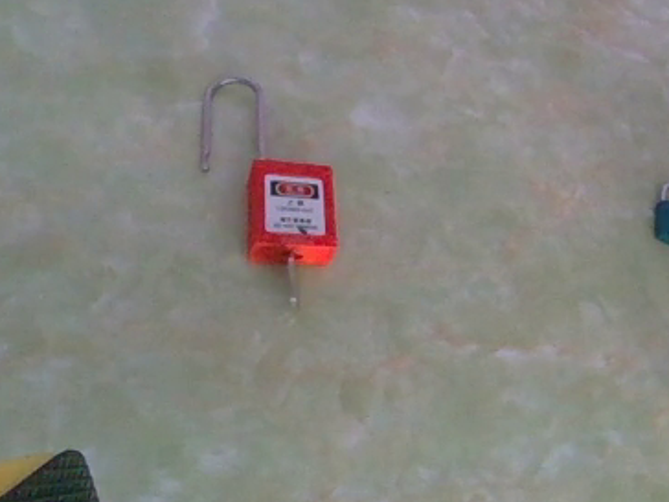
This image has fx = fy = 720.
Input: Which direction, right or left, takes the gripper closer to the red padlock near (291, 210)? Format: JSON
Output: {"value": "left"}
Input: After the gripper moves 9 centimeters in its pointing direction, are the fingertips short of the point level with the red padlock near (291, 210)? Format: JSON
Output: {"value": true}
